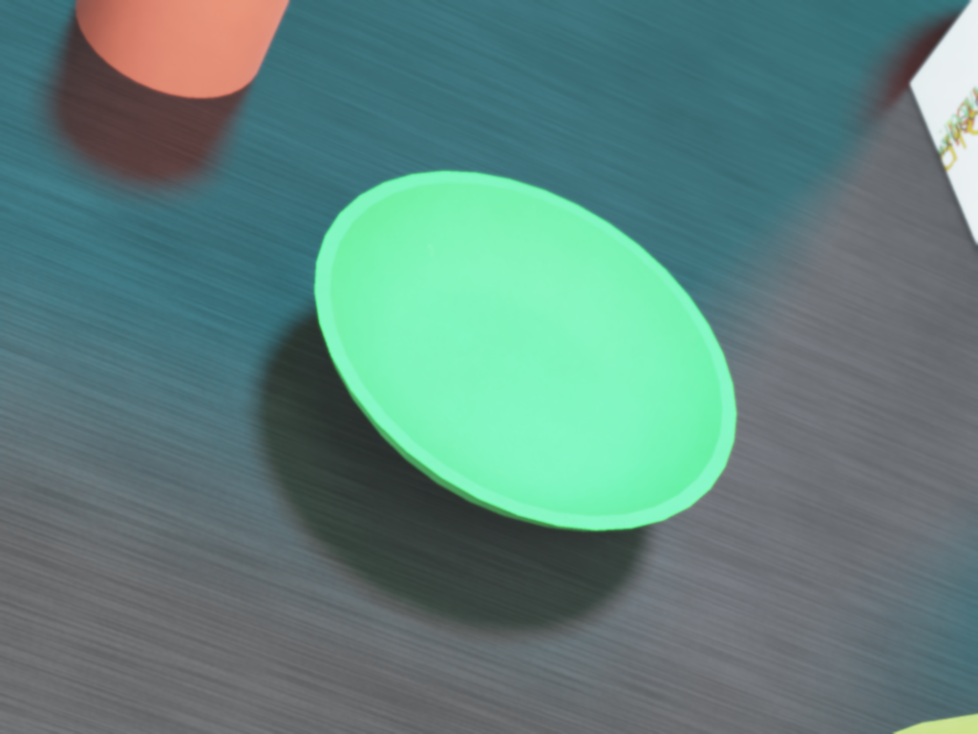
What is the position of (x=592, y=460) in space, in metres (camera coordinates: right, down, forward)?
(0.021, 0.019, 0.414)

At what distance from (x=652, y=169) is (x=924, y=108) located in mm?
108

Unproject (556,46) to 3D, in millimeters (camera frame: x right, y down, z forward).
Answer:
(17, -81, 511)

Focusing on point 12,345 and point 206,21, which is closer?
point 12,345

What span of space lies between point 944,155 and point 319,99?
0.613 ft

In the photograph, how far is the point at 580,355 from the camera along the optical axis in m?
0.433

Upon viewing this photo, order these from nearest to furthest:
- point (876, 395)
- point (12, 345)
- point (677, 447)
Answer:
point (12, 345)
point (677, 447)
point (876, 395)

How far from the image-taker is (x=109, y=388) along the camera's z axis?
37.9 cm

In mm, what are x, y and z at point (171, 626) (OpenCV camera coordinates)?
(-55, 45, 350)

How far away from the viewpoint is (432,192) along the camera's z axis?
42.7 centimetres

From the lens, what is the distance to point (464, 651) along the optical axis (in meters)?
0.374

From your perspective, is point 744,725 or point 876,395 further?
point 876,395

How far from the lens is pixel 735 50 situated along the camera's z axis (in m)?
0.545

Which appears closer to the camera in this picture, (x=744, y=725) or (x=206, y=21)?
(x=744, y=725)

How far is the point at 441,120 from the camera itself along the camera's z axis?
47.2 centimetres

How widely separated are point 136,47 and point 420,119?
0.072 metres

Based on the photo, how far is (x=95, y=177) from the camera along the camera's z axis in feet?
1.357

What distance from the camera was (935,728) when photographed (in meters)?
0.216

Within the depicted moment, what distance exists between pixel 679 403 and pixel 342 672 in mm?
105

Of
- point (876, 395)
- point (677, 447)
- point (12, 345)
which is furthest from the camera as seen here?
point (876, 395)

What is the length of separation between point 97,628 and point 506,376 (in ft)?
0.367

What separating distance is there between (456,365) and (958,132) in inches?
7.77

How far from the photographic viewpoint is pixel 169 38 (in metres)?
0.428
